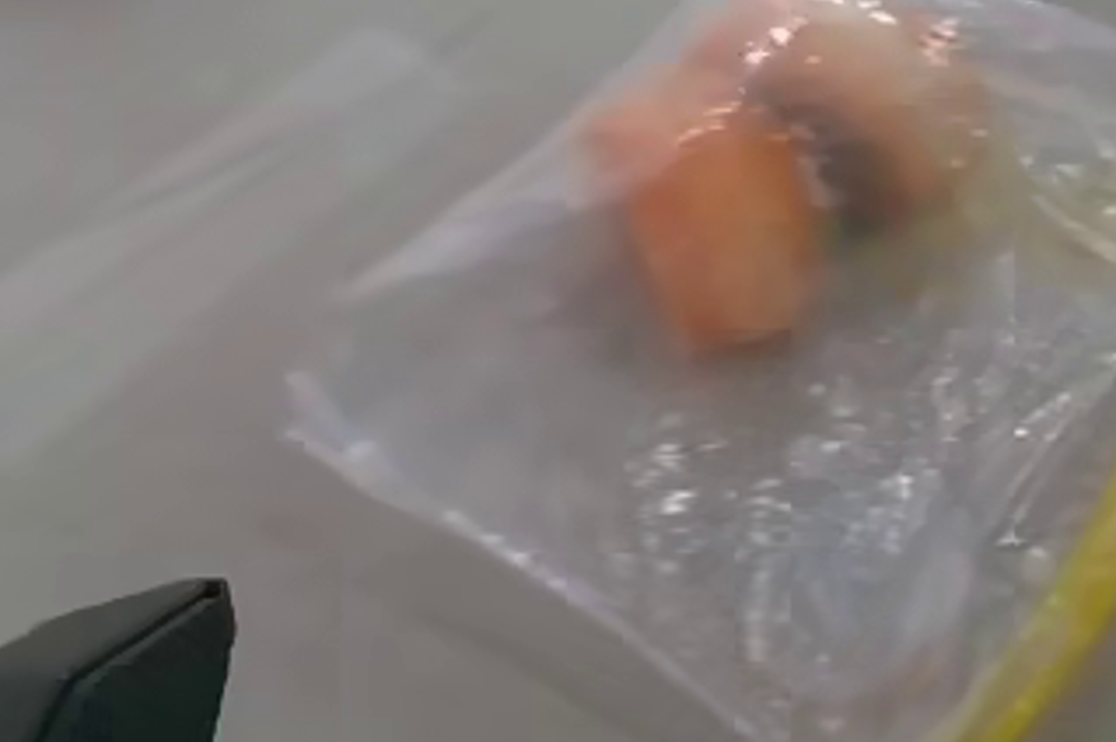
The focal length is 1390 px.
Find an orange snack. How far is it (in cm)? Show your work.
Pixel: (725, 225)
Edges: (635, 244), (798, 172)
Span in the image = √((798 − 635)² + (244 − 172)²) = 178 px
True span ≈ 3.8 cm
Distance from the camera = focal length × true span ÷ span in the image = 1390 × 3.8 ÷ 178 = 29.7 cm
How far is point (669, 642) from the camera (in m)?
0.226
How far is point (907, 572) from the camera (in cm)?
23.1
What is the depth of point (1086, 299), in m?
0.273
